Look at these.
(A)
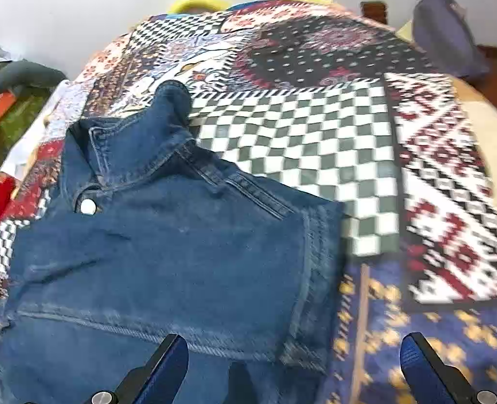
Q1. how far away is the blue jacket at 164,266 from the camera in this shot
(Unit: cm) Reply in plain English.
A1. The distance between the camera and the blue jacket at 164,266 comes out to 21.1cm.

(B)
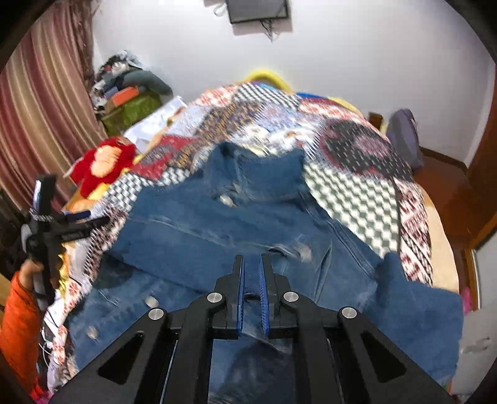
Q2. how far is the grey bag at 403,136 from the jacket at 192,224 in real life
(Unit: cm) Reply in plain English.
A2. Measured in 3D, the distance from the jacket at 192,224 to the grey bag at 403,136 is 148.3cm.

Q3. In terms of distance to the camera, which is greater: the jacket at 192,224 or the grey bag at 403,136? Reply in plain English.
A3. Of the jacket at 192,224 and the grey bag at 403,136, the camera is farther from the grey bag.

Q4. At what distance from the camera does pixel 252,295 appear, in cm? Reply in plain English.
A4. The z-distance from the camera to pixel 252,295 is 21.1cm.

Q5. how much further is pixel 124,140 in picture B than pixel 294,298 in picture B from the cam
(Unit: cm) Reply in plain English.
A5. From the camera, pixel 124,140 in picture B is more distant than pixel 294,298 in picture B by 57.8cm.

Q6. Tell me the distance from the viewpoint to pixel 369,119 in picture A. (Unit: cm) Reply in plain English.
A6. From where the picture was taken, pixel 369,119 in picture A is about 23.9cm away.

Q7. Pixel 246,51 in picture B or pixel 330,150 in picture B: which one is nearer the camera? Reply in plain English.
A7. Comparing pixel 246,51 in picture B with pixel 330,150 in picture B, the nearer to the camera is pixel 330,150 in picture B.

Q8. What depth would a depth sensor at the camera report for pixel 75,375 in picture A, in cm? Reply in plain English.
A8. Pixel 75,375 in picture A appears at a camera distance of 18.2cm.

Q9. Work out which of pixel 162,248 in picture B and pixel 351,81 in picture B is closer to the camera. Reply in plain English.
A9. Depth-wise, of pixel 162,248 in picture B and pixel 351,81 in picture B, the nearer is pixel 162,248 in picture B.

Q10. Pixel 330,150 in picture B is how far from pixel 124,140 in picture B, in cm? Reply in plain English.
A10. The straight-line distance between pixel 124,140 in picture B and pixel 330,150 in picture B is 78.9cm.

